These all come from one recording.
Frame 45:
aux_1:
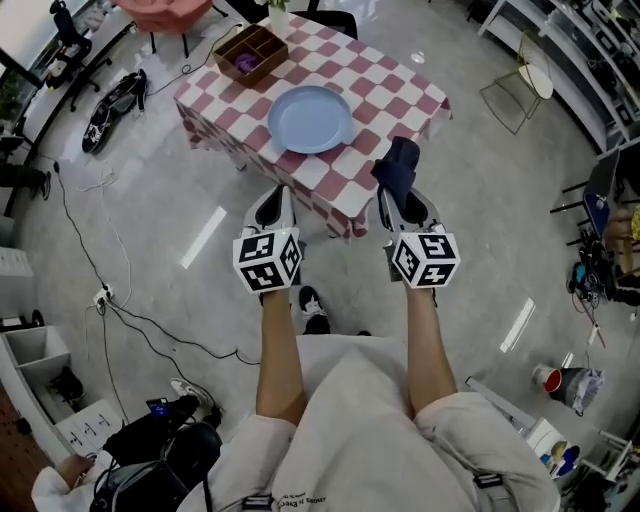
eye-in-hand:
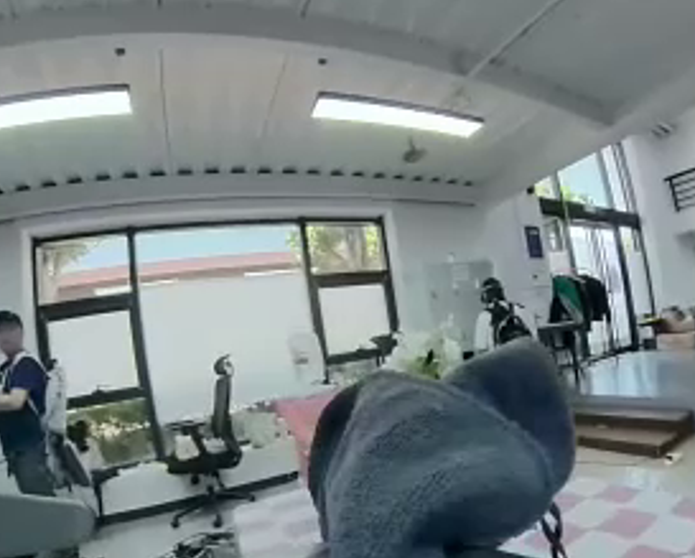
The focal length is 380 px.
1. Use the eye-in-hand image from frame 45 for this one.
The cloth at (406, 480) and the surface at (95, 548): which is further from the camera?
The surface at (95, 548), it's more distant.
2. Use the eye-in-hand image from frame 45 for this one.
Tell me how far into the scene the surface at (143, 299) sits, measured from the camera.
That's 345 cm.
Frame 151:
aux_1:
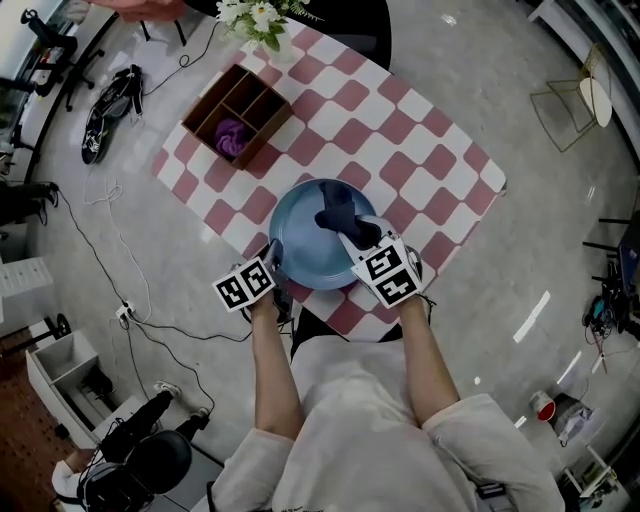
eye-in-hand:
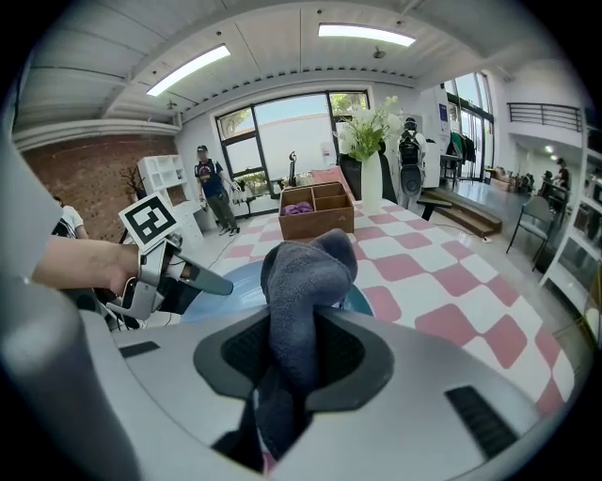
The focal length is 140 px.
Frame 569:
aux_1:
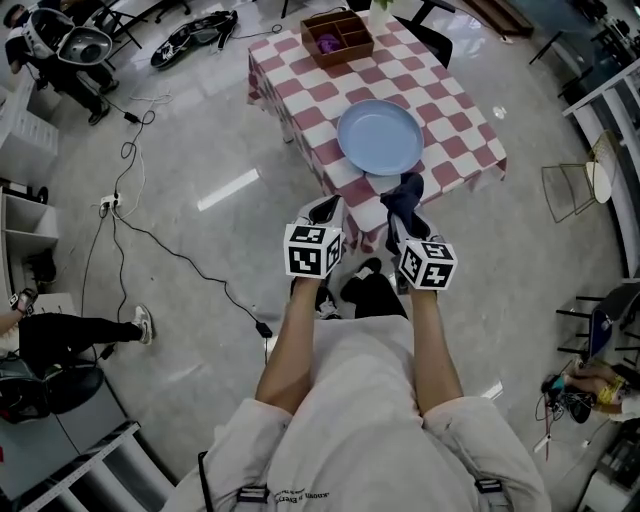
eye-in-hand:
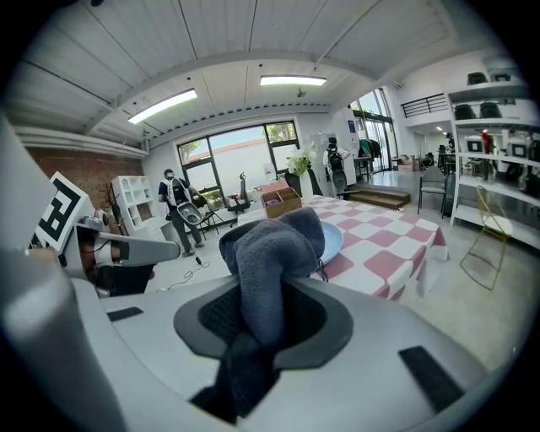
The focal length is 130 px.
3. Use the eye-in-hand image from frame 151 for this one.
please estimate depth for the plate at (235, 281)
Maybe 23 cm.
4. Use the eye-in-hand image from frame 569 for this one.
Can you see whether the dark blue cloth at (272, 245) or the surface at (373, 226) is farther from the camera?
Probably the surface at (373, 226).
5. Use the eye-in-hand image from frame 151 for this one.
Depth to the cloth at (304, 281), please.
Close to 9 cm.
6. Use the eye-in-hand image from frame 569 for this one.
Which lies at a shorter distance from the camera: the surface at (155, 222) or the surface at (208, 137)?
The surface at (155, 222) is the nearer one.
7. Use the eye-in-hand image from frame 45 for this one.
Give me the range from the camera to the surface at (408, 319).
Depth: 397 cm.
